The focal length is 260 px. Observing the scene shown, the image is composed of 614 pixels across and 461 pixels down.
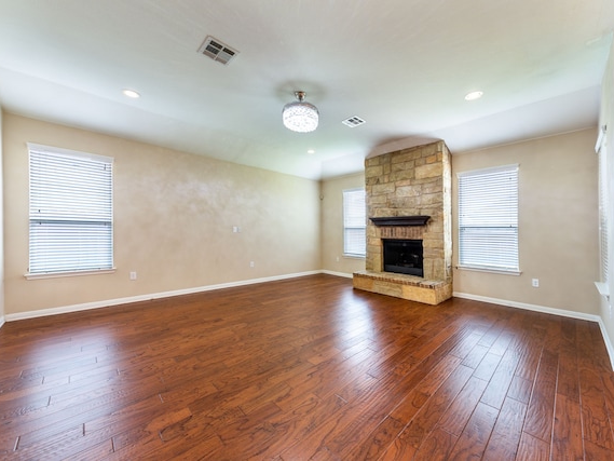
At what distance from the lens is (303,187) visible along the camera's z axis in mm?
6750

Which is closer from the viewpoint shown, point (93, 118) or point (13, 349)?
point (13, 349)

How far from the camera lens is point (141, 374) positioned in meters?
2.14

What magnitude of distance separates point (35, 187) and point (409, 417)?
5.02m

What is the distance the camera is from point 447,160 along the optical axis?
4290 mm

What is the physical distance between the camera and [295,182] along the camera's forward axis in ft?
21.5

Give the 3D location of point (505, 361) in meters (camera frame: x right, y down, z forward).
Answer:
(1.77, 1.16, 2.21)

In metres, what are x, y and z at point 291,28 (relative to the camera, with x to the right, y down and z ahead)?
(-0.11, -1.59, 2.03)

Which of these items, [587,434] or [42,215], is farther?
[42,215]

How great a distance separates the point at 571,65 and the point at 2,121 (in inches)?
253

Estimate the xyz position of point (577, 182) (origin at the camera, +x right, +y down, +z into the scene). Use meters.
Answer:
(3.64, -0.63, 3.30)

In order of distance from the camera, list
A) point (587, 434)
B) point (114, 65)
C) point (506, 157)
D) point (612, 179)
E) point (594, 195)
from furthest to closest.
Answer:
point (506, 157), point (594, 195), point (114, 65), point (612, 179), point (587, 434)

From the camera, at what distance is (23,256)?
3.51m

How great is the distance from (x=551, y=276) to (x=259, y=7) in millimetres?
4683

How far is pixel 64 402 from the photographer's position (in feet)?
5.91

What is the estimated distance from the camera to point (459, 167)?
14.3 feet

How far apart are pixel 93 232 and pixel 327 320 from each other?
372cm

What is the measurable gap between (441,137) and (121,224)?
5.31 meters

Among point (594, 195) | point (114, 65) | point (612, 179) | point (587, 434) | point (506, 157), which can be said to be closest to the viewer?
point (587, 434)

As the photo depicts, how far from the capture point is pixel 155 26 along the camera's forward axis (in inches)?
81.6

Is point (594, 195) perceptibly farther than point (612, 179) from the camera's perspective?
Yes

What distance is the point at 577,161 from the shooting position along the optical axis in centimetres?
331

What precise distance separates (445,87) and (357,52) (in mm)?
1212
